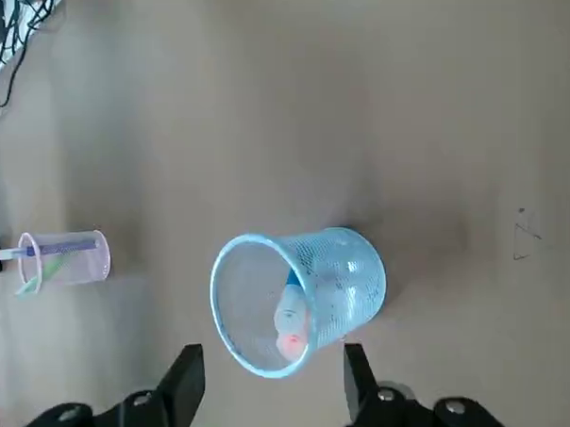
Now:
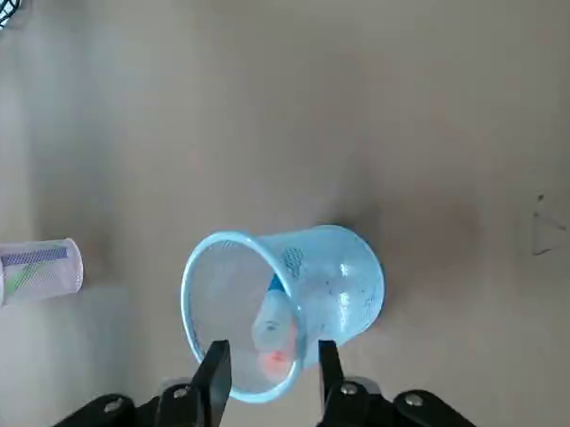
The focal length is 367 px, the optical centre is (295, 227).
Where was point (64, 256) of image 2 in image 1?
[93, 247]
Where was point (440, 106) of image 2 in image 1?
[438, 126]
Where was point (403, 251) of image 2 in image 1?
[403, 251]
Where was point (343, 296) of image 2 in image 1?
[351, 290]
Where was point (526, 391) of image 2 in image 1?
[505, 375]
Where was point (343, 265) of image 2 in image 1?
[350, 263]
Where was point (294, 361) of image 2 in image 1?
[308, 343]
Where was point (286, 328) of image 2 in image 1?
[301, 316]
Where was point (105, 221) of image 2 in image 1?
[132, 216]
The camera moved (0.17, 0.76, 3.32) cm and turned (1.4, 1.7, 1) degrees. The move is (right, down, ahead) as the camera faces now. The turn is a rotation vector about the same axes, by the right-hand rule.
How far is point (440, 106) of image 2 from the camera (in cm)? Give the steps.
Match in image 1: (438, 126)
Lens distortion: small
Without the rotation = (438, 126) rotated by (-1.4, -1.7, -1) degrees = (423, 134)
Disparity in y = 134 - 106 = 28 px
Pixels from centre = 134 - 227 = -93 px
Depth = (focal length * move down - pixels from centre * move ahead) / disparity = (367 * 0.76 - (-93) * 3.32) / 28 = (278.92 - (-308.76)) / 28 = 587.68 / 28 = 21.0 cm
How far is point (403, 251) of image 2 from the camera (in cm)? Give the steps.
Match in image 1: (403, 251)
Lens distortion: small
Without the rotation = (403, 251) rotated by (-1.4, -1.7, -1) degrees = (392, 258)
Disparity in x = 392 - 403 = -11 px
Pixels from centre = 392 - 295 = 97 px
Depth = (focal length * move right - pixels from centre * move ahead) / disparity = (367 * 0.17 - 97 * 3.32) / (-11) = (62.39 - 322.04) / (-11) = -259.65 / (-11) = 23.6 cm
